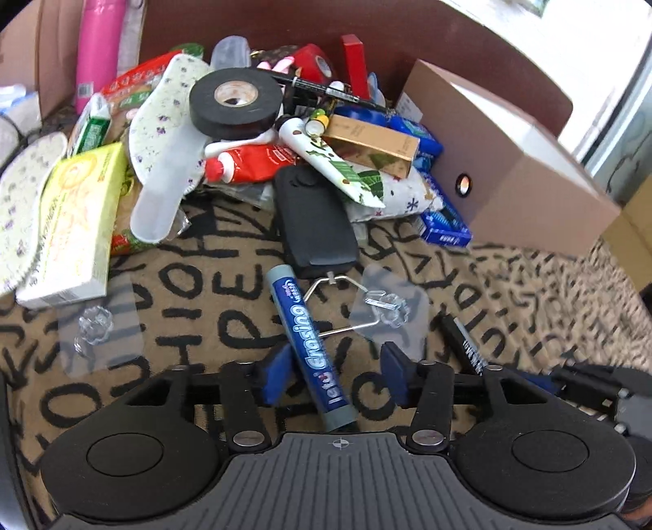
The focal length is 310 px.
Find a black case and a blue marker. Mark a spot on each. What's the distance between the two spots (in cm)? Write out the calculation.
Black case: at (318, 236), depth ≈ 19.6 cm
Blue marker: at (336, 411), depth ≈ 13.2 cm
Difference across the image ≈ 8.9 cm
Depth difference = 19.6 − 13.2 = 6.4 cm
Straight-line distance = √(difference across the image² + depth difference²) = √(8.9² + 6.4²) = 11.0 cm
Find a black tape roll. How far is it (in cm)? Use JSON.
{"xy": [234, 104], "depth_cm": 20.2}
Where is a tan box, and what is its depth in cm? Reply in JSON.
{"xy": [367, 144], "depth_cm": 22.7}
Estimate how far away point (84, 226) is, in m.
0.133
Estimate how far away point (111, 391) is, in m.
0.114
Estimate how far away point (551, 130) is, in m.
0.533
